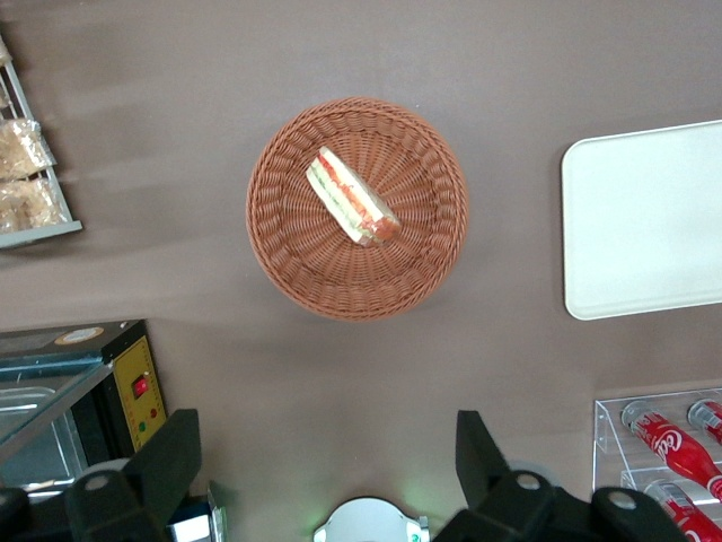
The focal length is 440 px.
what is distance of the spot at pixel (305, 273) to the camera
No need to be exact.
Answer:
Approximately 0.63 meters.
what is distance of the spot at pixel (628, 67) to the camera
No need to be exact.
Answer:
Approximately 0.58 meters.
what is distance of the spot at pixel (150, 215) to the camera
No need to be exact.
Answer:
Approximately 0.64 meters.
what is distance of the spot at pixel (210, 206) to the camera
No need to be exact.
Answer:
Approximately 0.63 meters.
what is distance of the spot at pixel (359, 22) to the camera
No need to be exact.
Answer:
Approximately 0.57 meters.
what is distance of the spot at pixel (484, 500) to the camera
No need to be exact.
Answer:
Approximately 0.10 meters.
